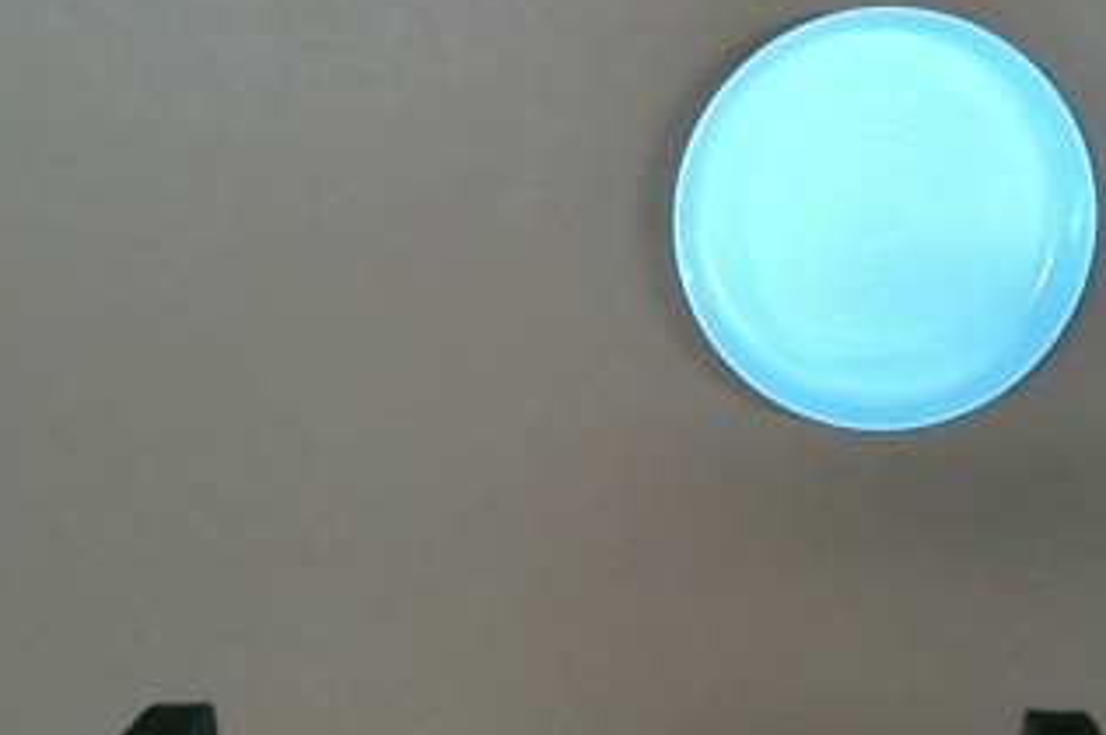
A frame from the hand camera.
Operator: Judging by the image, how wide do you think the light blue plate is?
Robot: 18.7 centimeters.
